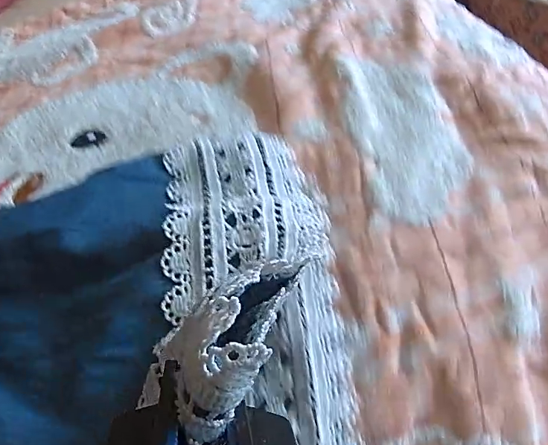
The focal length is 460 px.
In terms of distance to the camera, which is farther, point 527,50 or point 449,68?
point 527,50

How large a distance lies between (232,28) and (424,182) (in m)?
0.294

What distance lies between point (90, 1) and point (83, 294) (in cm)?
55.4

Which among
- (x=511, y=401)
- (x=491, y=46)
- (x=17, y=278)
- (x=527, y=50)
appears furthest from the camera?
(x=527, y=50)

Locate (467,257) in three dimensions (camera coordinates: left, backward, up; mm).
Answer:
(-100, -219, -16)

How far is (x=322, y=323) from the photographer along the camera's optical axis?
7.74 inches

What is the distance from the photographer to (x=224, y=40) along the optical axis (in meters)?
0.430

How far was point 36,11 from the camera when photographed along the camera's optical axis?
0.709m

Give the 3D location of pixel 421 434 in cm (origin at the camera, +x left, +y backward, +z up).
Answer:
(-6.2, -16.4, -8.3)

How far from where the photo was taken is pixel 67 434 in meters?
0.146

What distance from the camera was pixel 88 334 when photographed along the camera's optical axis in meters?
0.181

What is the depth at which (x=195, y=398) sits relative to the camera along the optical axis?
90 millimetres

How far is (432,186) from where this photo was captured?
255 millimetres

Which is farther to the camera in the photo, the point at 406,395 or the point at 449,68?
the point at 449,68

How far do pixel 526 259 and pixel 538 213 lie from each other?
39 millimetres

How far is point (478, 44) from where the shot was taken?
378 mm

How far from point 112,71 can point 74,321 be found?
0.999 ft

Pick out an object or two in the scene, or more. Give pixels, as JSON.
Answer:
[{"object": "lace cuff", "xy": [243, 251]}]
